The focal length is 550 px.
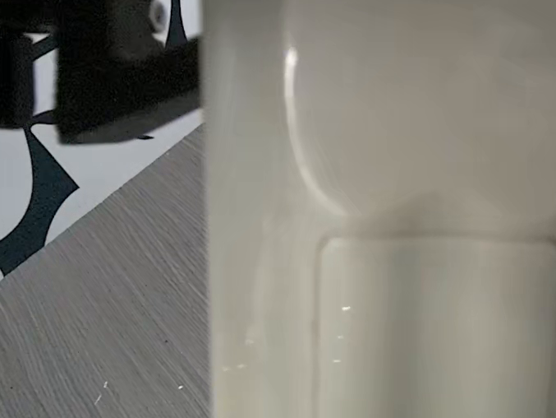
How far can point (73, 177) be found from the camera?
2.342ft

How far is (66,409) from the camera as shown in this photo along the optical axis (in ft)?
1.571

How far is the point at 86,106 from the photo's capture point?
0.121 m

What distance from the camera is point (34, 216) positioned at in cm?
70.9
